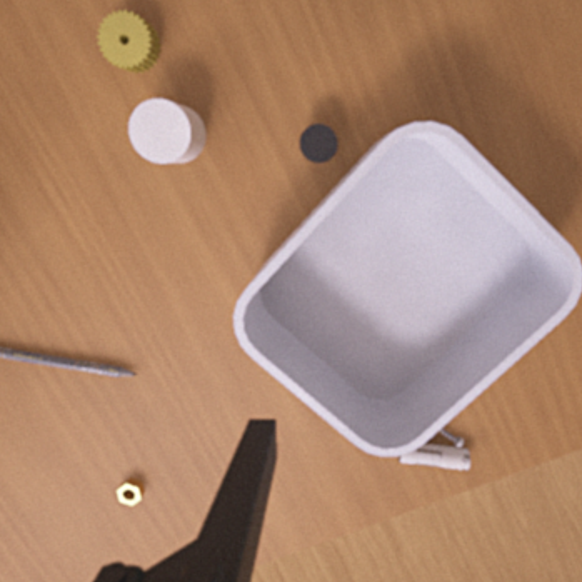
I need to know which of the gear at pixel column 129, row 42 and pixel column 64, row 209 is farther from the camera.
Answer: Pixel column 64, row 209
How far apart, point to point, are pixel column 9, row 160 and the pen at pixel column 54, row 361?
Answer: Approx. 14.0 centimetres
Is the battery at pixel column 439, row 457 nearer than 66 centimetres to the camera or not? (Y/N)
Answer: Y
Quick one: depth of the nut at pixel column 130, row 496?
Answer: Approx. 37.1 centimetres
Tell me the distance from the viewpoint to the cap at pixel column 319, row 142.
Answer: Approx. 26.1 centimetres
